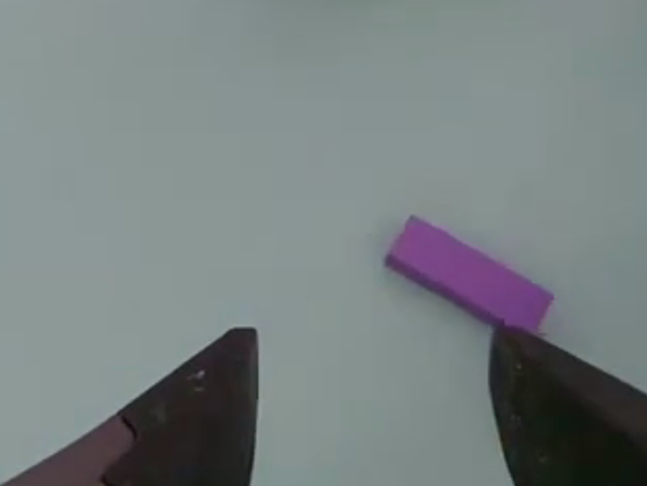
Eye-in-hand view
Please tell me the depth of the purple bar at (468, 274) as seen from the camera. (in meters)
approx. 0.310 meters
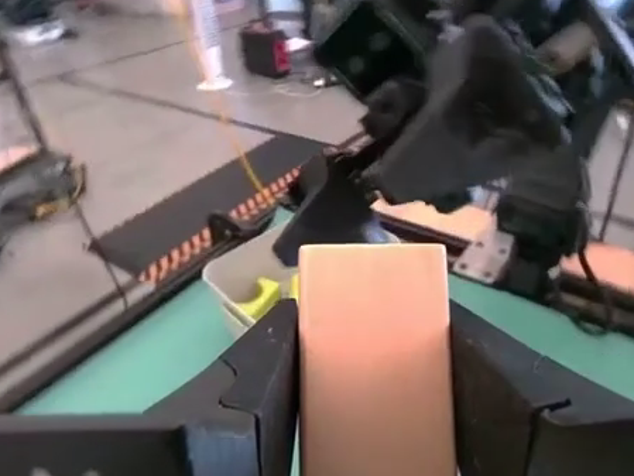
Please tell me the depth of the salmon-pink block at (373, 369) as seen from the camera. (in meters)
approx. 0.083 meters
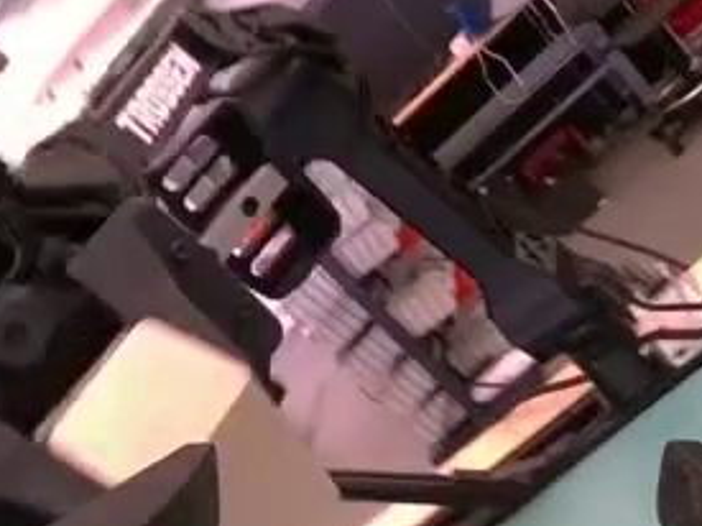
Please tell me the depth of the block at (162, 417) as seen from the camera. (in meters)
approx. 0.159 meters
